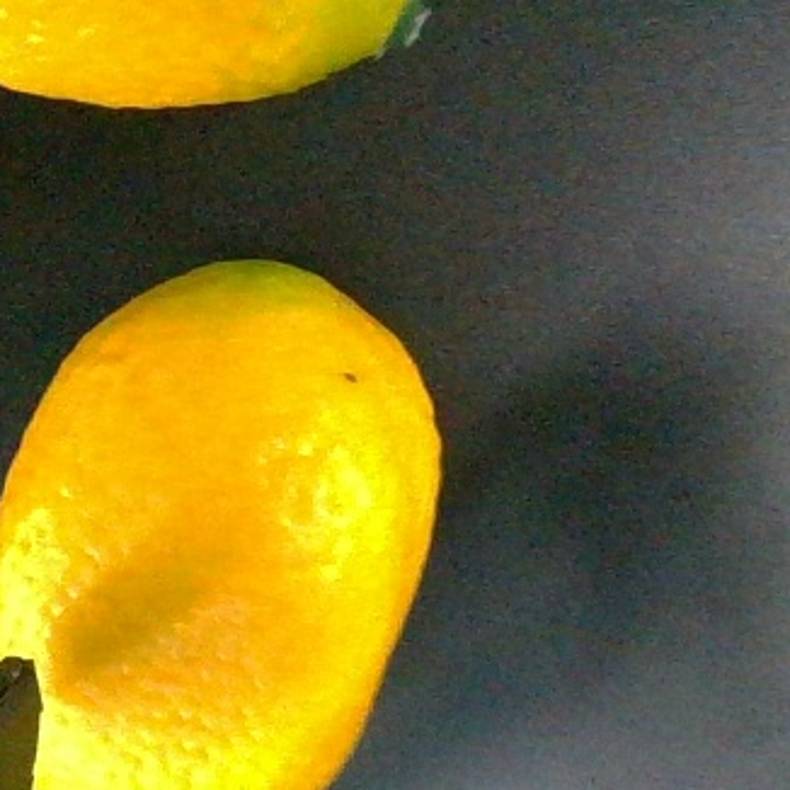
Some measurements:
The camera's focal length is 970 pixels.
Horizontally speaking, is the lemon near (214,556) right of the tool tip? nope
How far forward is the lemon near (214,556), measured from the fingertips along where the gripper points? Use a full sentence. To be level with the lemon near (214,556), the gripper must still advance 0.5in.
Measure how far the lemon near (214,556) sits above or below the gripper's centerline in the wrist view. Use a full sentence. The up/down move of the end effector in its own frame that lines it up with the lemon near (214,556) is 0.3in up.
